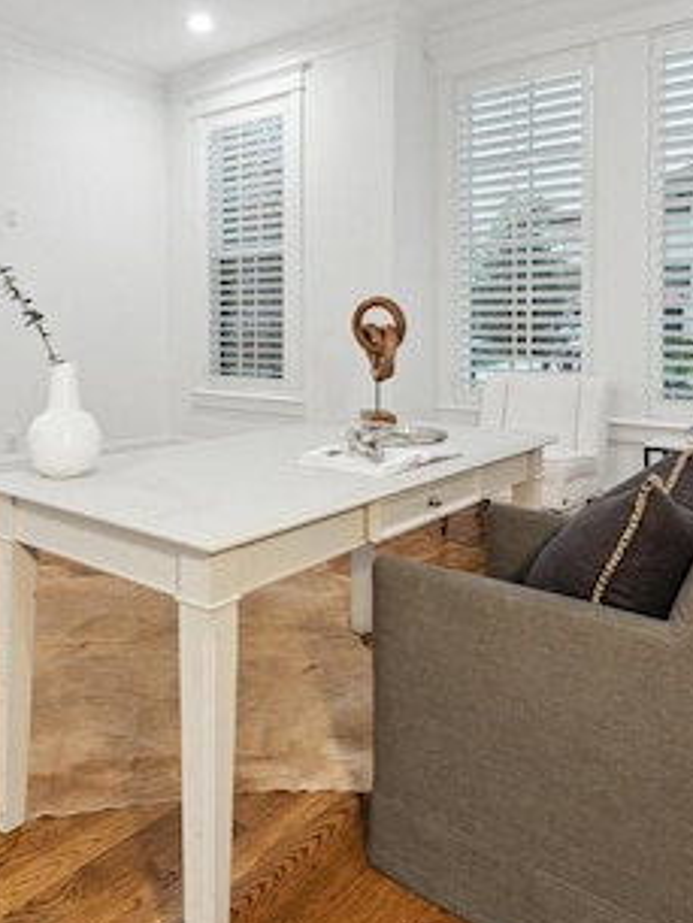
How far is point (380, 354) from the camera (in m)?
2.027
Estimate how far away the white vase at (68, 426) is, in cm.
168.8
